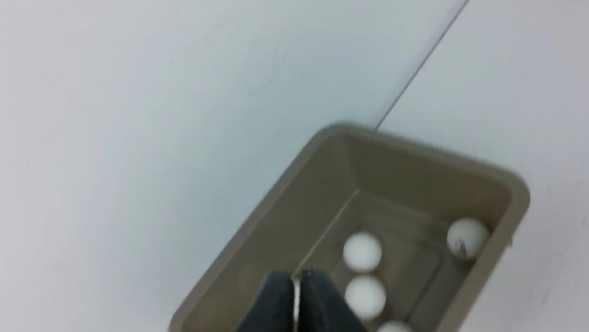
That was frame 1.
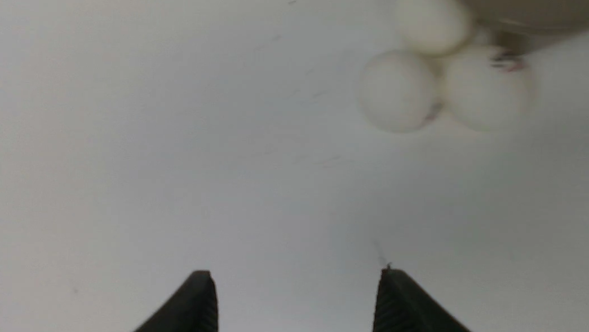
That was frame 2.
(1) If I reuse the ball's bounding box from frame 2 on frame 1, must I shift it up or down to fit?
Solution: down
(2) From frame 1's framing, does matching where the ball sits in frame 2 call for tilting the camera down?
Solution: yes
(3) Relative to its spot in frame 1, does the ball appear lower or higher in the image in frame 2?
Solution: higher
